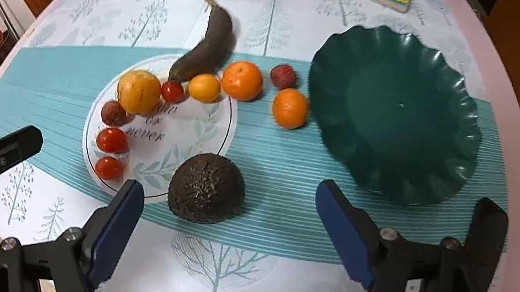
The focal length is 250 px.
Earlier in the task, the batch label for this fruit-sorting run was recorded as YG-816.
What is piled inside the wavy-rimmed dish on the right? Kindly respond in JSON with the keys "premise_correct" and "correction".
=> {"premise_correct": false, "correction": "Nothing is piled inside the wavy-rimmed dish; it is empty."}
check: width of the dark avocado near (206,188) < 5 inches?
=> Yes
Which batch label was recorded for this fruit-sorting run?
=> The recorded batch label was YG-816.
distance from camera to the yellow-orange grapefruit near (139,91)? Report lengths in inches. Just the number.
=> 10.0
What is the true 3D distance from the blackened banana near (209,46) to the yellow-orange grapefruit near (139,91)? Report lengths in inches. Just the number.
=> 3.9
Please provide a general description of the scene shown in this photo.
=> An assortment of fruit, including small red tomatoes, orange citrus fruits and a large dark, rough-skinned item, is arranged on a table covered with a patterned cloth. An empty dark green dish with a wavy rim stands to the right of the fruit. Two dark gripper fingers reach into view from the bottom of the photo.
